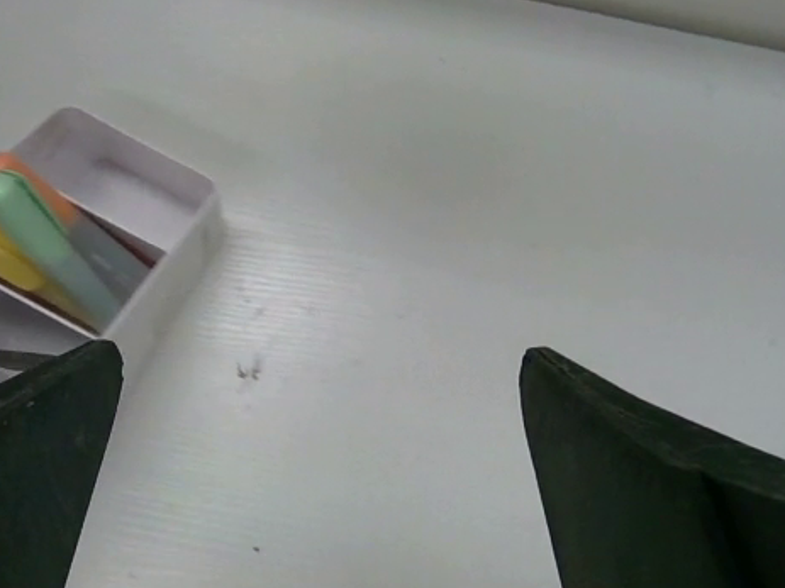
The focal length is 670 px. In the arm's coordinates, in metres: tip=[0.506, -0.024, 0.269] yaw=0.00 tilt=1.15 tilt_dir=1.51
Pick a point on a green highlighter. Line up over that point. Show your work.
Green highlighter: pixel (2, 195)
Spot straight below the gripper: (277, 419)
Offset right in the image ≈ -0.117 m
Offset up in the image ≈ 0.078 m
Image right, in the arm's axes = (cos(yaw), sin(yaw)) = (cos(0.00), sin(0.00)) = (1.000, 0.000)
Image up, in the arm's axes = (-sin(yaw), cos(yaw)) = (0.000, 1.000)
Move = offset right * image right + offset up * image up = -0.117 * (1.000, 0.000) + 0.078 * (0.000, 1.000) = (-0.117, 0.078) m
Goal = tip + move = (0.506, -0.024) + (-0.117, 0.078) = (0.389, 0.054) m
Distance to move = sqrt((-0.117)^2 + 0.078^2) = 0.141 m
Already lined up (within 0.02 m)? 0.141 >= 0.02, so no
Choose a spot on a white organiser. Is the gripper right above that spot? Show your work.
White organiser: pixel (156, 204)
Spot straight below the gripper: (277, 419)
Offset right in the image ≈ -0.077 m
Offset up in the image ≈ 0.126 m
Image right, in the arm's axes = (cos(yaw), sin(yaw)) = (cos(0.00), sin(0.00)) = (1.000, 0.000)
Image up, in the arm's axes = (-sin(yaw), cos(yaw)) = (0.000, 1.000)
Move = offset right * image right + offset up * image up = -0.077 * (1.000, 0.000) + 0.126 * (0.000, 1.000) = (-0.077, 0.126) m
Goal = tip + move = (0.506, -0.024) + (-0.077, 0.126) = (0.429, 0.102) m
Distance to move = sqrt((-0.077)^2 + 0.126^2) = 0.148 m
Lined up (within 0.02 m)? 0.148 >= 0.02, so no
